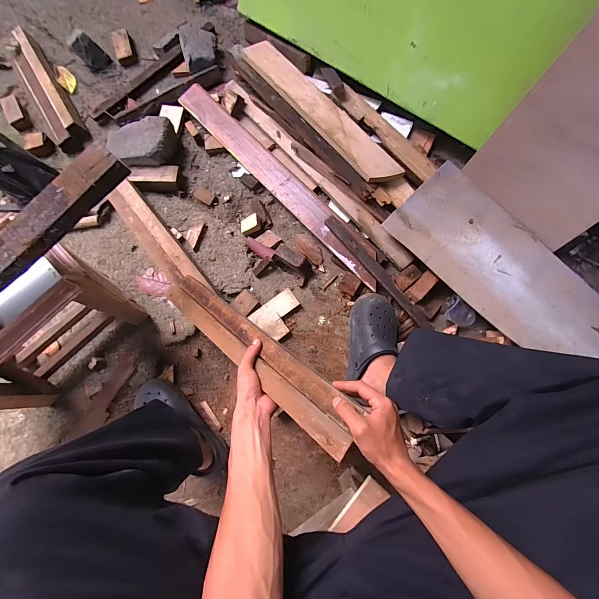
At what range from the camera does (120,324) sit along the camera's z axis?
860 millimetres

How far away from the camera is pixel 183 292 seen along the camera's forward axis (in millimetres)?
731

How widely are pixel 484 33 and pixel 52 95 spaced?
4.286ft

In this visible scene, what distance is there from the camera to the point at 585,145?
67.7 centimetres

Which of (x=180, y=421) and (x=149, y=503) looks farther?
(x=180, y=421)

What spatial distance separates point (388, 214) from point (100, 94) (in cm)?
109.6

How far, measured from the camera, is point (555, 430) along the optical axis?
0.385 meters

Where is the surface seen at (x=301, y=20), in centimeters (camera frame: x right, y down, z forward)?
(0.5, -84.6, 93.3)

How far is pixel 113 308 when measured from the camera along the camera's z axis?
29.45 inches

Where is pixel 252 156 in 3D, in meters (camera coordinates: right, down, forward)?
(-0.142, -0.433, 0.933)

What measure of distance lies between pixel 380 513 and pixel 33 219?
0.715 meters

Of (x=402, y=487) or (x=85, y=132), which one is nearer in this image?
(x=402, y=487)

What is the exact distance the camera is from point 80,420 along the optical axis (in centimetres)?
81.3

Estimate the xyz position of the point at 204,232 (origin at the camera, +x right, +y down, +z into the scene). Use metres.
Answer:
(-0.284, -0.201, 0.920)

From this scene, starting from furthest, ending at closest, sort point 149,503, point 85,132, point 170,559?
point 85,132, point 149,503, point 170,559

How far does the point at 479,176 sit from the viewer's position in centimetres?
82.9

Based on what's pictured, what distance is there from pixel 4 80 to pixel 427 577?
1.861 m

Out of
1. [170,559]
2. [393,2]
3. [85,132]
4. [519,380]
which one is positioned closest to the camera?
[170,559]

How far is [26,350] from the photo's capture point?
0.789 metres

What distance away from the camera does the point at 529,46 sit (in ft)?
2.342

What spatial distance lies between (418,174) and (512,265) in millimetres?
347

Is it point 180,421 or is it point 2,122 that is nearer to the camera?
point 180,421

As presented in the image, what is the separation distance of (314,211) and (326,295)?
24.4cm
